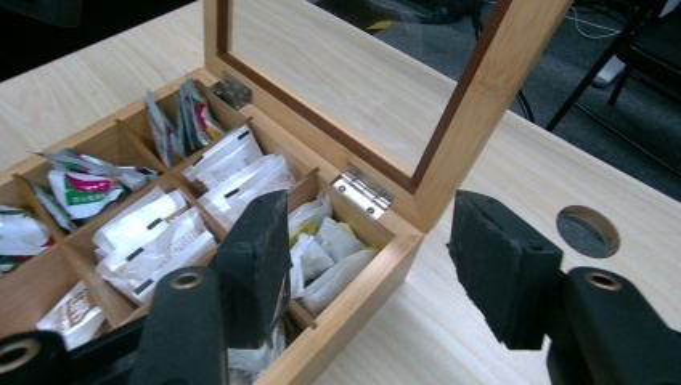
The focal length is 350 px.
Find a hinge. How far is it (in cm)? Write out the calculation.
Location: (360, 188)
Edges: (341, 175), (386, 209)
Apparent size = √((386 - 341)² + (209 - 175)²) = 56 px
Actual size ≈ 3.7 cm
Depth = focal length · actual size / apparent size = 350 · 3.7 / 56 = 23.1 cm
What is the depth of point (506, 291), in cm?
7.0
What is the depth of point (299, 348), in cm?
16.8
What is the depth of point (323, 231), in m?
0.228
